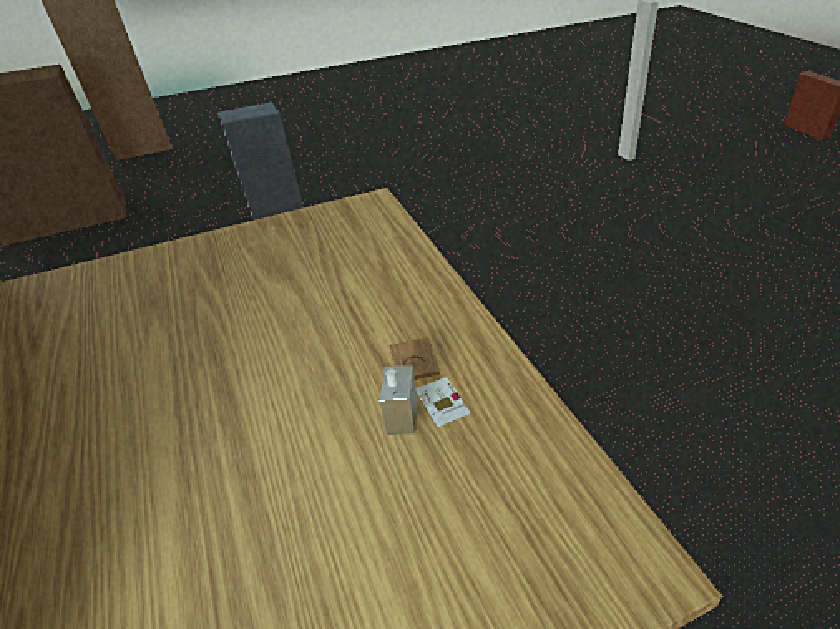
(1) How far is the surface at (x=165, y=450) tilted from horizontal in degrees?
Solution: ~0°
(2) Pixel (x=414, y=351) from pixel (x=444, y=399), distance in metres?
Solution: ~0.11 m
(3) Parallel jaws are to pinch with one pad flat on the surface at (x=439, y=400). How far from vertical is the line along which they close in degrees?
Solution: ~0°
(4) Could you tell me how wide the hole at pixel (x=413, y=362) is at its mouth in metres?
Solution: ~0.03 m
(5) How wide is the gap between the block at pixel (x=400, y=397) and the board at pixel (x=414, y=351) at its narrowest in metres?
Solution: ~0.04 m
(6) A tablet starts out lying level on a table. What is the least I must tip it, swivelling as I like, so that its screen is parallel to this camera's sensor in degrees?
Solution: ~52°
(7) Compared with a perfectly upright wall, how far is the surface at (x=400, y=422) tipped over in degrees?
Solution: ~0°
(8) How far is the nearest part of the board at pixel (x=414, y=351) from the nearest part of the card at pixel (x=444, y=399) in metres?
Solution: ~0.01 m
